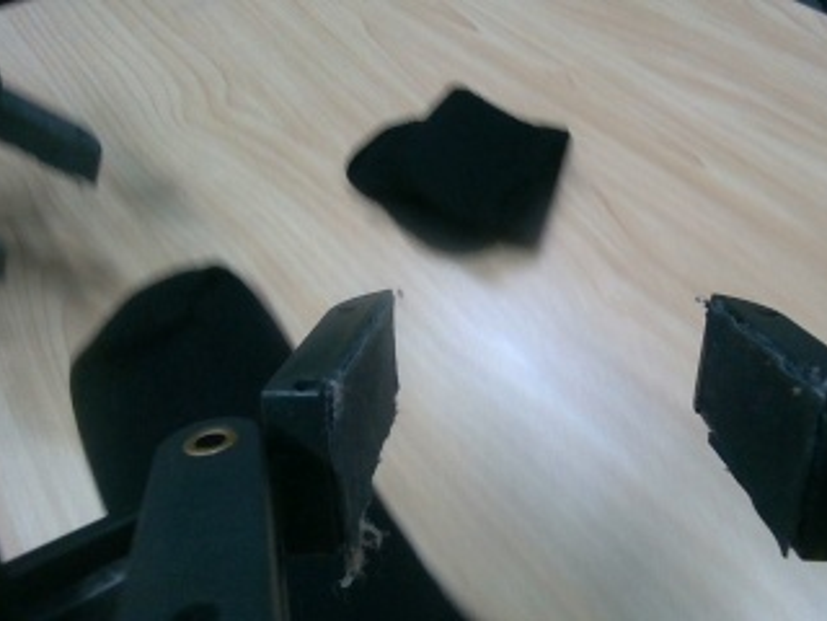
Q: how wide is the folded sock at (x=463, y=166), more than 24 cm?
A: No.
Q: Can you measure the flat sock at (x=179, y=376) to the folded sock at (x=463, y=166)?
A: 14.9 cm
